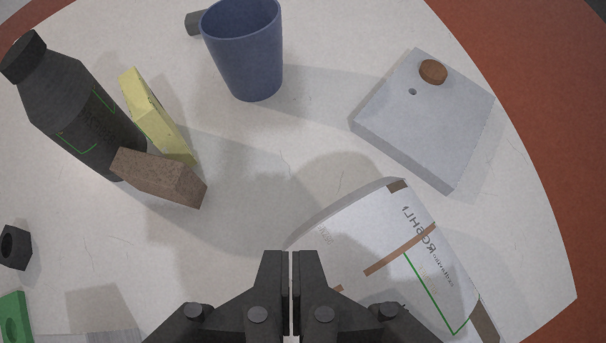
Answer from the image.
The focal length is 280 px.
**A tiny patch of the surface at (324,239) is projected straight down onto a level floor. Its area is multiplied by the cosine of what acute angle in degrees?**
25

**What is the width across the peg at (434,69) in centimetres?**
2

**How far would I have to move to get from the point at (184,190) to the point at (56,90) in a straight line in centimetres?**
10

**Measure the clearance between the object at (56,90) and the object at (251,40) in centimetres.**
8

